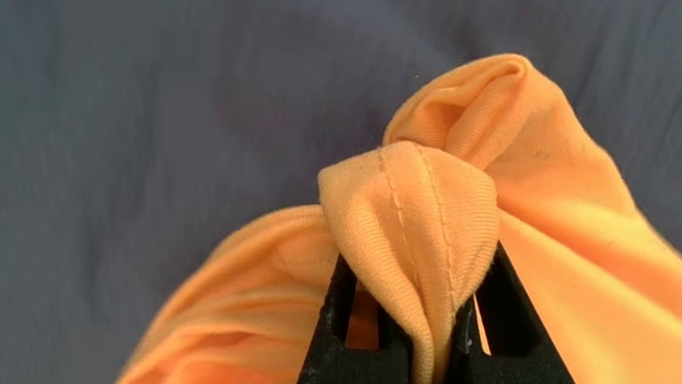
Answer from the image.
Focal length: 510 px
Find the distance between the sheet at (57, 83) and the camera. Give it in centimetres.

16.0cm

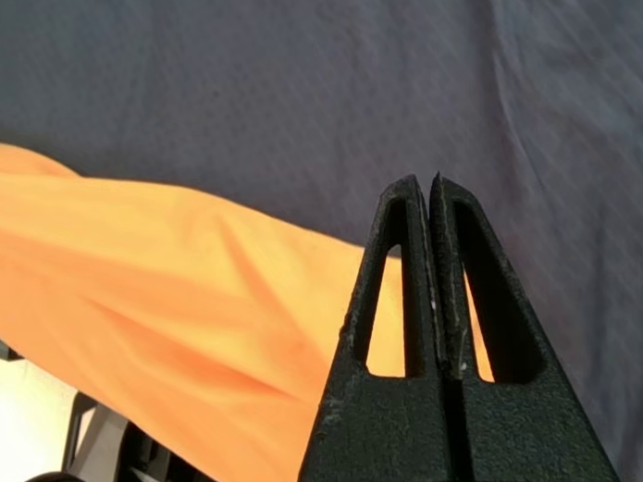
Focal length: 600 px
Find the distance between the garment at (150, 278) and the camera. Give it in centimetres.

29.5cm

